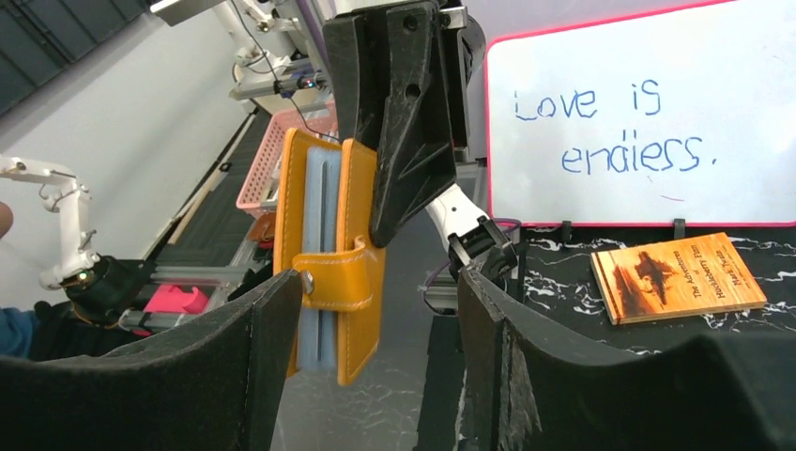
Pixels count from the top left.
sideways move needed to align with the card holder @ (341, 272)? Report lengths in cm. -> Left 1.3 cm.
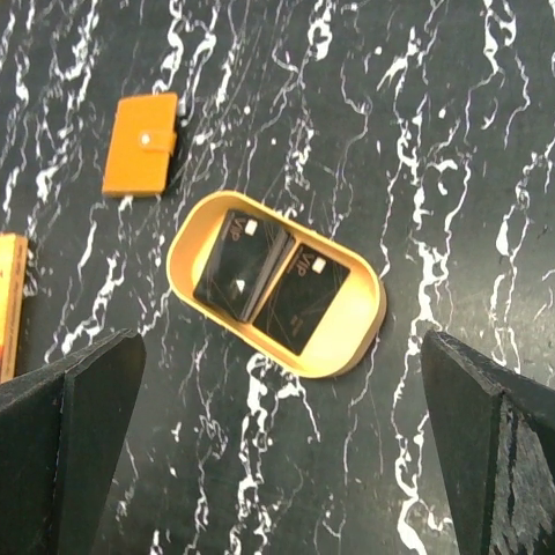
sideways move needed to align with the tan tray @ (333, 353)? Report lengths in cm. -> Right 3.3 cm.
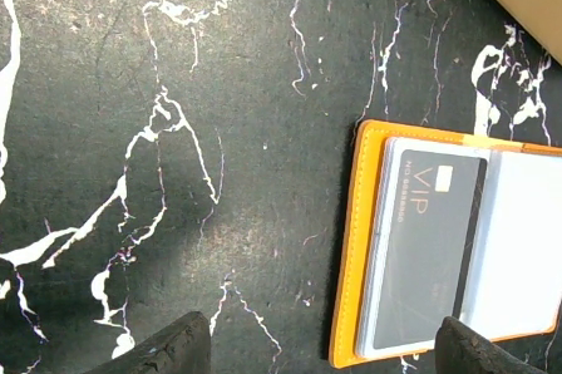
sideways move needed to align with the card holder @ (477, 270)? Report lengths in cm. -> Right 7.3 cm.
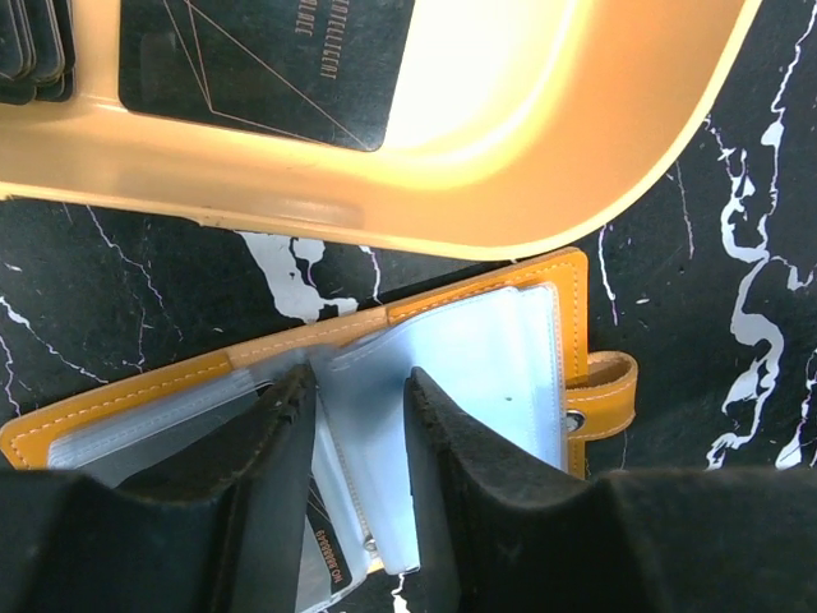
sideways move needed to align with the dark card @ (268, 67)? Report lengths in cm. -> Left 1.7 cm.
